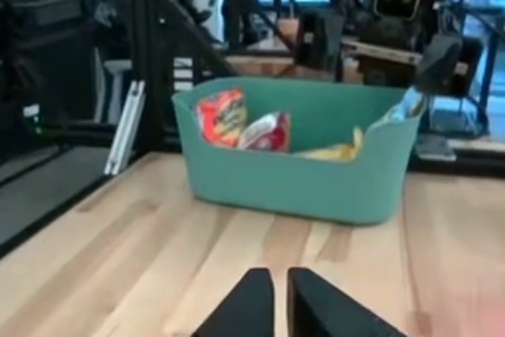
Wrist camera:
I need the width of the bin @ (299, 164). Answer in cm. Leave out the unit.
25.2
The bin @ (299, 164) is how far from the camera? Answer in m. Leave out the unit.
0.545
